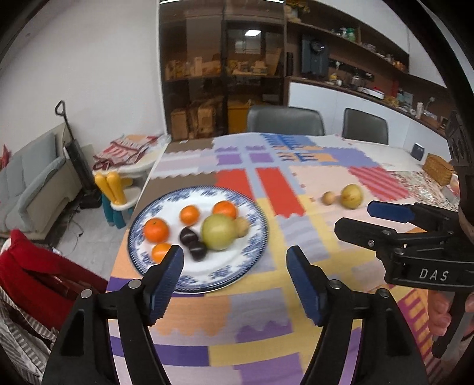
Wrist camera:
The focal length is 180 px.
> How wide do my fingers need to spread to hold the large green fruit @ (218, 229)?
4.6 cm.
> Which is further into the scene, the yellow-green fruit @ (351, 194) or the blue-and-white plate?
The yellow-green fruit.
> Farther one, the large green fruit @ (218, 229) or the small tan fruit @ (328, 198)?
The small tan fruit.
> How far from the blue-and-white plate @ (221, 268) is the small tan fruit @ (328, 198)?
23.6 cm.
